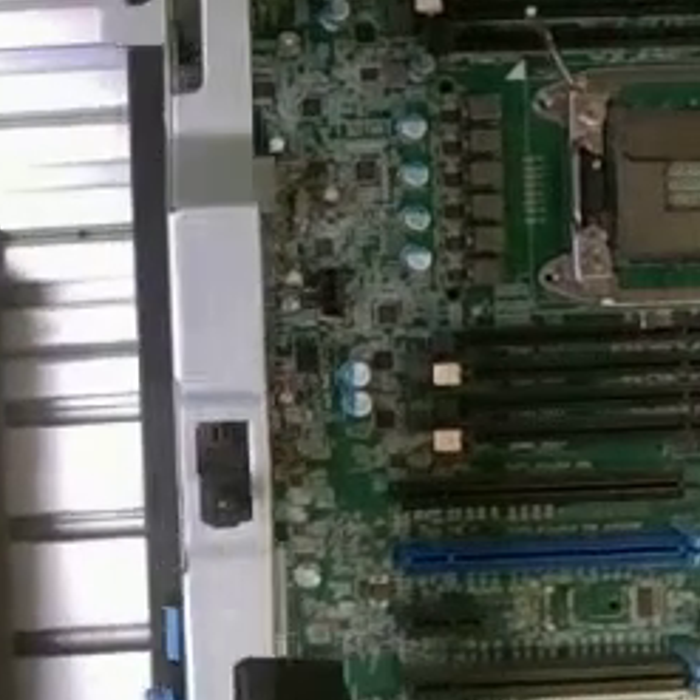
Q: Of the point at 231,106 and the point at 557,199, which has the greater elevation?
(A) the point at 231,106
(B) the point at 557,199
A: (A)
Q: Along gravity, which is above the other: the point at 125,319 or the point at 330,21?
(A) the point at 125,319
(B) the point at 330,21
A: (B)
